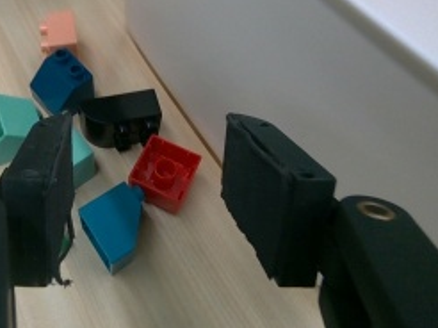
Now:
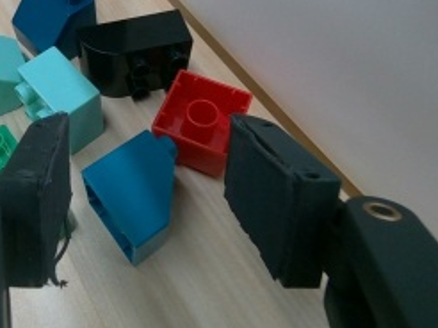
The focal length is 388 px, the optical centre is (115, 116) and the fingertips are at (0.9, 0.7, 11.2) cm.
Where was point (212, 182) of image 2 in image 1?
[171, 217]
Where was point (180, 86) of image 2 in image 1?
[151, 147]
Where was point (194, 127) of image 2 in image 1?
[159, 179]
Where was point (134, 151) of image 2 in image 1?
[115, 195]
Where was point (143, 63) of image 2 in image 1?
[125, 129]
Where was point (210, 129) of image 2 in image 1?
[171, 180]
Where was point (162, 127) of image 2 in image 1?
[136, 178]
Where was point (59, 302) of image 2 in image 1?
[63, 301]
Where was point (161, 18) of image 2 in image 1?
[141, 95]
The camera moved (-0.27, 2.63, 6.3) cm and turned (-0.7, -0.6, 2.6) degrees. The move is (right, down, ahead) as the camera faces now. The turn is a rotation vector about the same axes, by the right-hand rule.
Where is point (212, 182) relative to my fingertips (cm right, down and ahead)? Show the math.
In image 1: (171, 217)
Lens distortion: small
Corrected for the turn = (171, 217) rotated by (0.7, 0.6, -2.6) degrees = (179, 209)
Shift in x = 179 − 212 = -33 px
Pixels from centre = 179 − 115 = 64 px
Depth = (focal length × move right − pixels from centre × move ahead) / shift = (388 × (-0.27) − 64 × 6.3) / (-33) = (-104.76 − 403.2) / (-33) = -507.96 / (-33) = 15.4 cm
Right of the camera = (x − centre x) × depth / focal length = (212 − 115) × 15.4 / 388 = 3.9 cm
Down from the camera = (y − centre y) × depth / focal length = (182 − 116) × 15.4 / 388 = 2.6 cm
From the fingertips = (right, down, depth) − fingertips = (3.9, 2.6, 15.4) − (0.9, 0.7, 11.2) = (3.0, 1.9, 4.2) cm
Is that point where the fingertips would close? no
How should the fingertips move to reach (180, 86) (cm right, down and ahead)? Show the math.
In image 1: (151, 147)
Lens distortion: small
Corrected for the turn = (151, 147) rotated by (0.7, 0.6, -2.6) degrees = (156, 141)
Shift in y = 141 − 86 = 55 px
Pixels from centre = 141 − 116 = 25 px
Depth = (focal length × move down − pixels from centre × move ahead) / shift = (388 × 2.63 − 25 × 6.3) / 55 = (1020.44 − 157.5) / 55 = 862.94 / 55 = 15.7 cm
Right of the camera = (x − centre x) × depth / focal length = (180 − 115) × 15.7 / 388 = 2.6 cm
Down from the camera = (y − centre y) × depth / focal length = (86 − 116) × 15.7 / 388 = -1.2 cm
From the fingertips = (right, down, depth) − fingertips = (2.6, -1.2, 15.7) − (0.9, 0.7, 11.2) = (1.7, -1.9, 4.5) cm
Is that point where the fingertips would close? no
